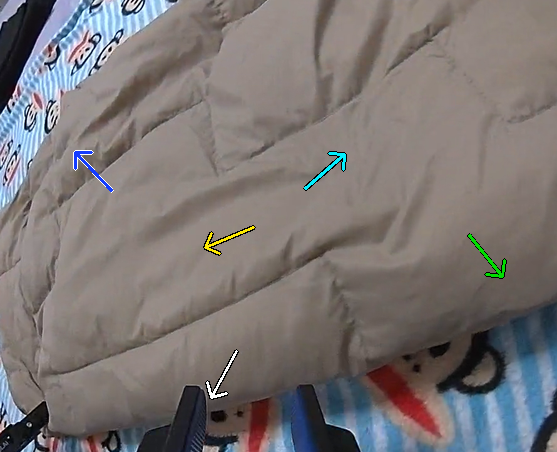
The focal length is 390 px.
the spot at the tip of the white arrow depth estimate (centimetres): 16
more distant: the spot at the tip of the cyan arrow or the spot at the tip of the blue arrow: spot at the tip of the blue arrow
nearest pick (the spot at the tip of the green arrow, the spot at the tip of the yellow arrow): spot at the tip of the green arrow
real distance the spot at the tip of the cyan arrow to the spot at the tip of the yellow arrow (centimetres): 7
